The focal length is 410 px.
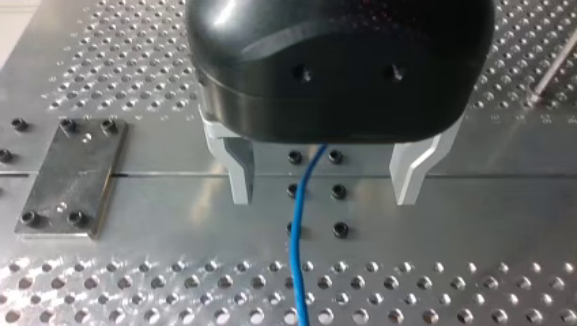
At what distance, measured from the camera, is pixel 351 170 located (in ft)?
0.977

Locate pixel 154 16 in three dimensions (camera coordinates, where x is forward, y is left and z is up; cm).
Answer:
(40.1, 13.4, 15.4)

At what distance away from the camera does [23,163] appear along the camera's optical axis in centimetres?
30.1

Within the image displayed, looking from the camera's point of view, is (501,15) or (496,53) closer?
(496,53)

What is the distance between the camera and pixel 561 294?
24.7cm

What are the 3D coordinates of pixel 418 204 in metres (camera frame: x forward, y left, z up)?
(0.282, -0.085, -0.019)

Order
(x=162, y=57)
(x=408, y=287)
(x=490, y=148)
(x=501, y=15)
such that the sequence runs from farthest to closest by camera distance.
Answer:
(x=501, y=15) → (x=162, y=57) → (x=490, y=148) → (x=408, y=287)

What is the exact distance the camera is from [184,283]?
0.251 metres

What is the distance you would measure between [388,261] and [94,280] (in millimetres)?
181

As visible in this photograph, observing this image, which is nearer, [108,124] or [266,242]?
[266,242]

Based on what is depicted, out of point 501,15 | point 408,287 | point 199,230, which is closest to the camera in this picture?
point 408,287

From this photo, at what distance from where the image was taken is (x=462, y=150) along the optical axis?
0.308 meters

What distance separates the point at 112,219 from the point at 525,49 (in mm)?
371

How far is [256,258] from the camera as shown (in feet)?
0.851

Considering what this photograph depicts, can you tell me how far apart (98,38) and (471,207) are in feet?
1.144

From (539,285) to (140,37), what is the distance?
372 millimetres

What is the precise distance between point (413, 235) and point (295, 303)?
0.289 feet

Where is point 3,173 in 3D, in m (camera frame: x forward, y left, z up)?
(0.297, 0.208, 0.002)

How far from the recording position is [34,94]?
34.1 cm

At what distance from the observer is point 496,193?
0.287 m

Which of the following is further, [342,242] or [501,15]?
[501,15]

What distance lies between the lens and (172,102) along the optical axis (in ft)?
1.102

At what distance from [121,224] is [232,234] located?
7.3 cm
